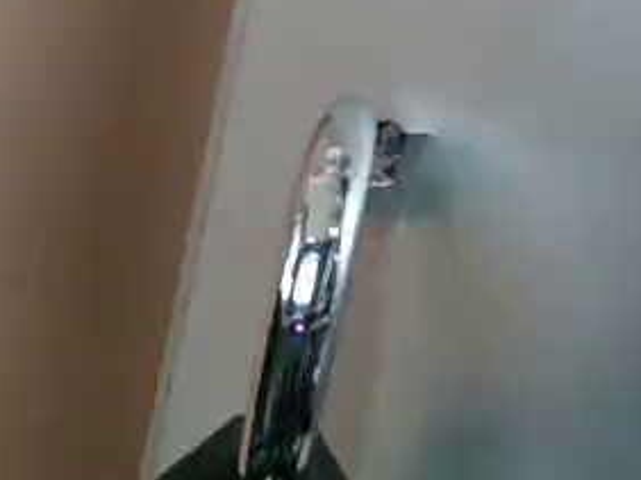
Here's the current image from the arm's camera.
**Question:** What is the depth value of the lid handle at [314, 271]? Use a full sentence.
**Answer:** The camera is separated from the lid handle at [314, 271] by 0.121 metres.

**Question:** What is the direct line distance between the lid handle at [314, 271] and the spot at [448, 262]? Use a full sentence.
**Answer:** Taking depth into account, the lid handle at [314, 271] and the spot at [448, 262] are 0.046 metres apart.

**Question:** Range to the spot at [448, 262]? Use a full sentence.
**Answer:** From where the picture was taken, the spot at [448, 262] is about 0.160 metres away.

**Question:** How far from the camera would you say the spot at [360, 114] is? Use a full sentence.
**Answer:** Seen from the camera, the spot at [360, 114] lies at a depth of 0.127 metres.

